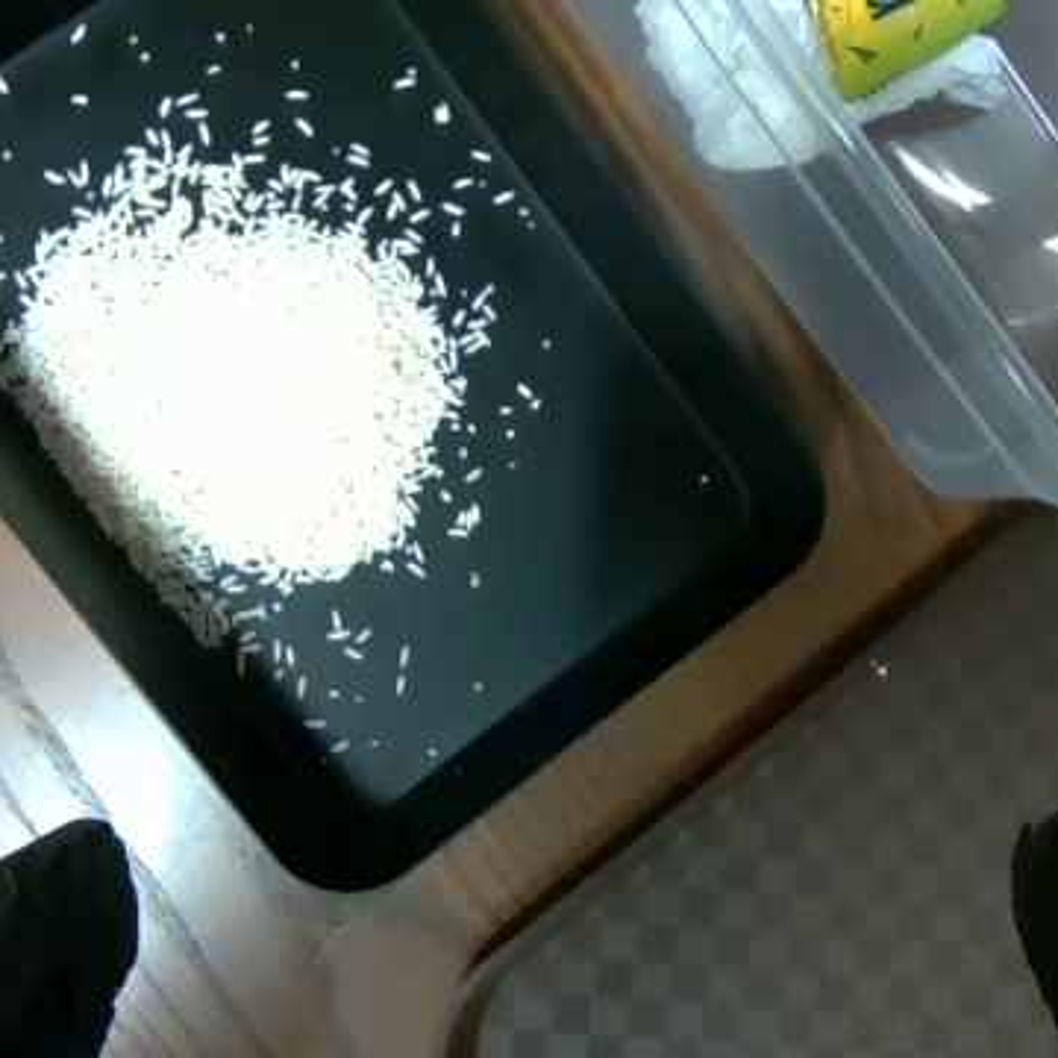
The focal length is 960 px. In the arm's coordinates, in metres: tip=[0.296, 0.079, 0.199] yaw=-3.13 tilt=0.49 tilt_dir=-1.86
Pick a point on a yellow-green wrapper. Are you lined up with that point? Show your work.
Yellow-green wrapper: pixel (891, 54)
Spot straight below the gripper: (466, 645)
Gap right in the picture ≈ 0.119 m
Gap up in the picture ≈ 0.175 m
Picture right, in the arm's axes = (cos(yaw), sin(yaw)) = (cos(-3.13), sin(-3.13)) = (-1.000, -0.012)
Picture up, in the arm's axes = (-sin(yaw), cos(yaw)) = (0.012, -1.000)
Move = gap right * picture right + gap up * picture up = 0.119 * (-1.000, -0.012) + 0.175 * (0.012, -1.000) = (-0.117, -0.176) m
Goal = tip + move = (0.296, 0.079) + (-0.117, -0.176) = (0.179, -0.097) m
Length of the move = sqrt((-0.117)^2 + (-0.176)^2) = 0.211 m
Lined up (within 0.02 m)? 0.211 >= 0.02, so no
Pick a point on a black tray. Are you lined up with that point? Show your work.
Black tray: pixel (656, 504)
Spot straight below the gripper: (466, 645)
Gap right in the picture ≈ 0.062 m
Gap up in the picture ≈ 0.045 m
Picture right, in the arm's axes = (cos(yaw), sin(yaw)) = (cos(-3.13), sin(-3.13)) = (-1.000, -0.012)
Picture up, in the arm's axes = (-sin(yaw), cos(yaw)) = (0.012, -1.000)
Move = gap right * picture right + gap up * picture up = 0.062 * (-1.000, -0.012) + 0.045 * (0.012, -1.000) = (-0.061, -0.046) m
Goal = tip + move = (0.296, 0.079) + (-0.061, -0.046) = (0.235, 0.033) m
Length of the move = sqrt((-0.061)^2 + (-0.046)^2) = 0.076 m
Lined up (within 0.02 m)? 0.076 >= 0.02, so no
